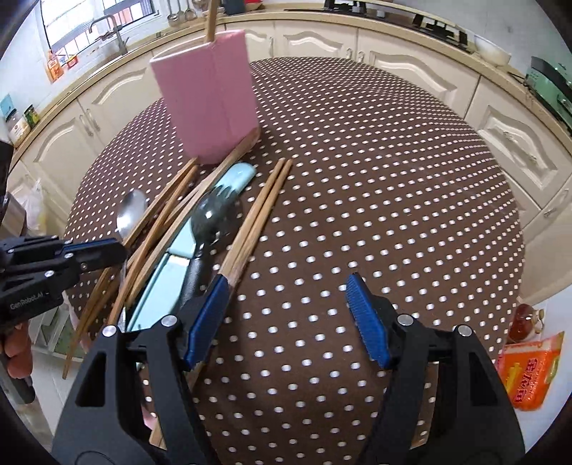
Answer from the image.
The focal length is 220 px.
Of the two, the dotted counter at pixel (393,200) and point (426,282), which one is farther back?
The dotted counter at pixel (393,200), I'd say.
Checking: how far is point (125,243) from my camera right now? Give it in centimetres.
Roughly 13.2 centimetres from the viewpoint.
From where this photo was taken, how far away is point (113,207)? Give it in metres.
Estimated at 0.168 metres.
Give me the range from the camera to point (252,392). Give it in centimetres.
About 9.1 centimetres.
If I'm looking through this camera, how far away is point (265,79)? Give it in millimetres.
Point (265,79) sits about 290 millimetres away.
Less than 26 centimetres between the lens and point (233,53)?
yes
